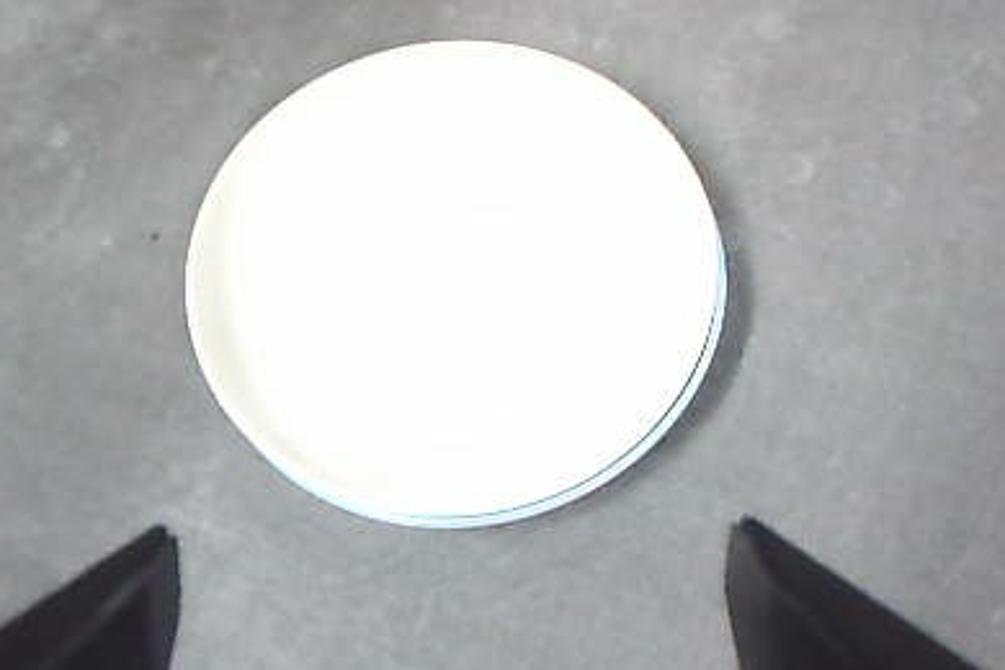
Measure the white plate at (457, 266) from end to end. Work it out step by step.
True size ≈ 21.2 cm
Edges: (186, 283), (722, 283)
Size in the image = 722 - 186 = 536 px
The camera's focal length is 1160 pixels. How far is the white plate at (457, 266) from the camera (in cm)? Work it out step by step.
Depth = focal length · true size / size in the image = 1160 · 21.2 / 536 = 45.9 cm
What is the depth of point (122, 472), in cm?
45.4
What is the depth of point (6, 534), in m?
0.448
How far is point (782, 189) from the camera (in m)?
0.477
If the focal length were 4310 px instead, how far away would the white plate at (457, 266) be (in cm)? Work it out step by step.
Depth = focal length · true size / size in the image = 4310 · 21.2 / 536 = 170.5 cm
